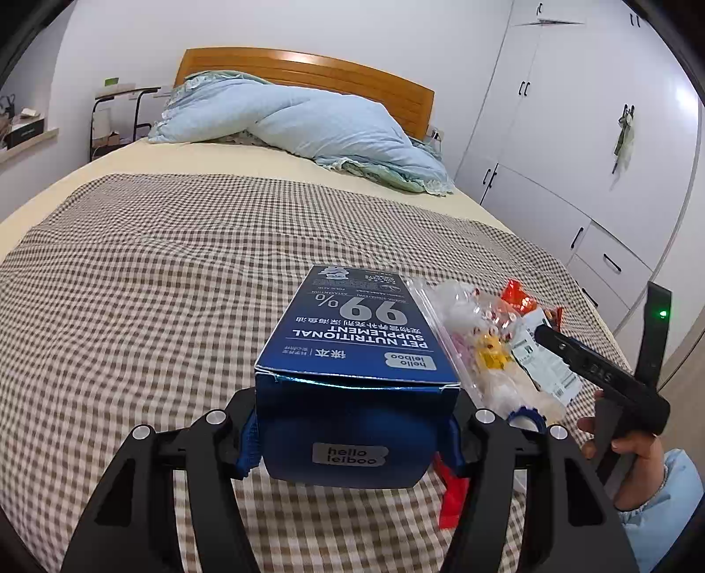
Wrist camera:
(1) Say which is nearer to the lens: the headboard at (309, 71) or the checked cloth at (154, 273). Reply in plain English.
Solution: From the camera's viewpoint, the closer of the headboard at (309, 71) and the checked cloth at (154, 273) is the checked cloth.
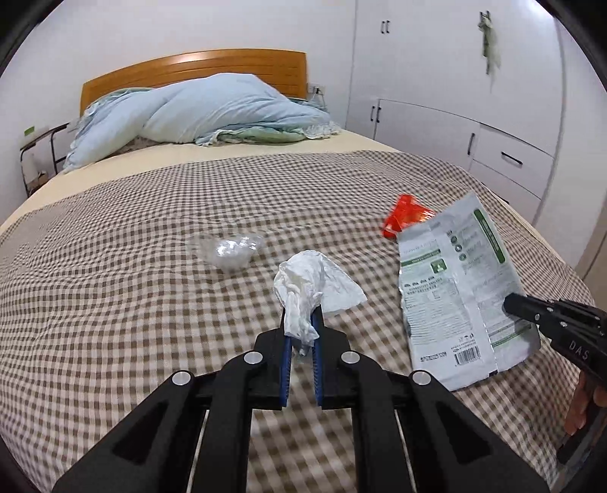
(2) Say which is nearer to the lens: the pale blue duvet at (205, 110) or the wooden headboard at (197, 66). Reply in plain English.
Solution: From the camera's viewpoint, the closer of the pale blue duvet at (205, 110) and the wooden headboard at (197, 66) is the pale blue duvet.
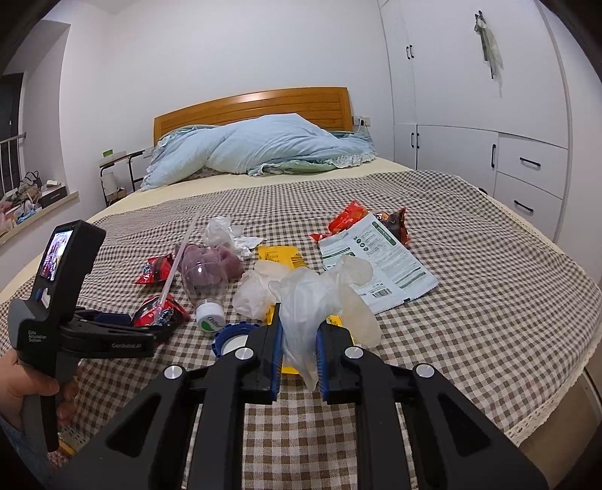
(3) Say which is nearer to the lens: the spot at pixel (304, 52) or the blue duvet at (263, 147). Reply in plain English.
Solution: From the camera's viewpoint, the closer of the spot at pixel (304, 52) and the blue duvet at (263, 147) is the blue duvet at (263, 147).
